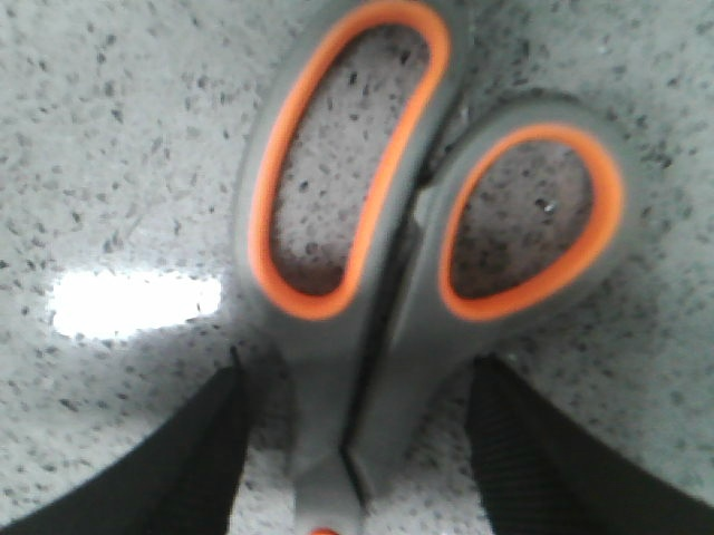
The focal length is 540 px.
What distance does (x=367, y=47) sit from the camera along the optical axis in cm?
11.4

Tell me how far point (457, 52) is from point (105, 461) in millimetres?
117

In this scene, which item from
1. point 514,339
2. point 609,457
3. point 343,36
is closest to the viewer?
point 609,457

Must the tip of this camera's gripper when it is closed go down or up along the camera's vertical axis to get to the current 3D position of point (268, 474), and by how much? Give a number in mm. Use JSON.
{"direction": "down", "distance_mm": 19}

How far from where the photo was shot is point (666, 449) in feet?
0.42

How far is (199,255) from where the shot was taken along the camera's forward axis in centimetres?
11.9

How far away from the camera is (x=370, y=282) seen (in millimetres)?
110

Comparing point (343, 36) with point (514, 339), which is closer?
point (343, 36)

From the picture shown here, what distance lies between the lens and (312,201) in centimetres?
11.8

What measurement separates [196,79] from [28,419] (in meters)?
0.09

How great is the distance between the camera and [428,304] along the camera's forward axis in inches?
4.39

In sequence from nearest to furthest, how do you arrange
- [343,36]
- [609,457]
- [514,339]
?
[609,457] → [343,36] → [514,339]

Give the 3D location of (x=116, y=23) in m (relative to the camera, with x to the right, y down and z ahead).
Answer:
(-0.050, -0.047, 0.113)

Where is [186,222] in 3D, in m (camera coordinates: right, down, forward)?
(-0.038, -0.007, 0.118)

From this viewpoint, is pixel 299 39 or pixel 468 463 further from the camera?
pixel 468 463

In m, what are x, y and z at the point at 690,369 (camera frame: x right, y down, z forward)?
(0.075, 0.026, 0.126)

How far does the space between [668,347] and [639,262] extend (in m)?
0.02

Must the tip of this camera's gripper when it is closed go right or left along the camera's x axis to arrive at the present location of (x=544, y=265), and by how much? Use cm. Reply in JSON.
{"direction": "right", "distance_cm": 4.0}

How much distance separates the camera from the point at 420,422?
11.7 cm

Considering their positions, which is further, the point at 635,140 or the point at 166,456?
the point at 635,140

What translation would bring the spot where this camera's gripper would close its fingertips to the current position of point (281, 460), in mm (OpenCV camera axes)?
(-19, 15, 9)

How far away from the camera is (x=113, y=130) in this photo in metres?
0.12

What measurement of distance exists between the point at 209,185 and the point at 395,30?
0.05 m

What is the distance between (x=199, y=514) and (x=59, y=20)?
0.10 metres

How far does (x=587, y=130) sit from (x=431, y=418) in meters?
0.07

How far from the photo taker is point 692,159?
12.0 centimetres

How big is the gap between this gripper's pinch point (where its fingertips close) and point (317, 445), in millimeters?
14
